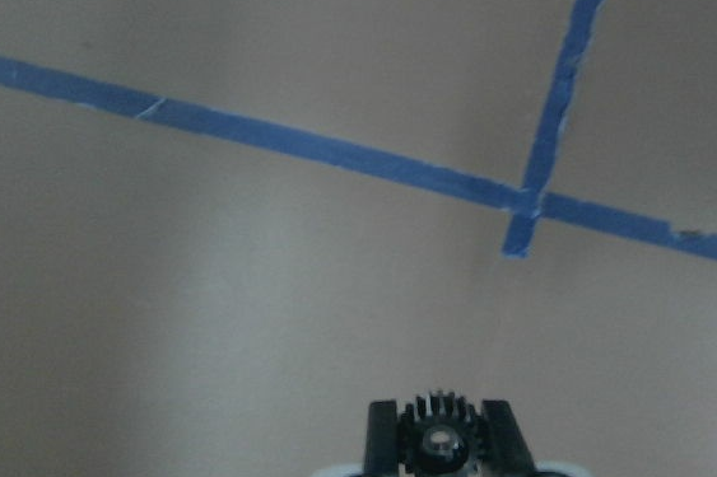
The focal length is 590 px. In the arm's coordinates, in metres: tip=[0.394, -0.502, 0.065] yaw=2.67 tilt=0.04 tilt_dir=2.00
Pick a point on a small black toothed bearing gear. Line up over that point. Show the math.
Small black toothed bearing gear: pixel (438, 428)
Going straight down, the gripper lands at: (438, 438)
Error right in the picture ≈ 0.000 m
Error up in the picture ≈ 0.009 m
Picture right, in the arm's axes = (cos(yaw), sin(yaw)) = (cos(2.67), sin(2.67)) = (-0.891, 0.454)
Picture up, in the arm's axes = (-sin(yaw), cos(yaw)) = (-0.454, -0.891)
Move = error right × picture right + error up × picture up = 0.000 × (-0.891, 0.454) + 0.009 × (-0.454, -0.891) = (-0.004, -0.008) m
Goal = tip + move = (0.394, -0.502) + (-0.004, -0.008) = (0.390, -0.510) m
Distance to move = √((-0.004)² + (-0.008)²) = 0.009 m
Lined up before moving (within 0.02 m)? 0.009 < 0.02, so yes
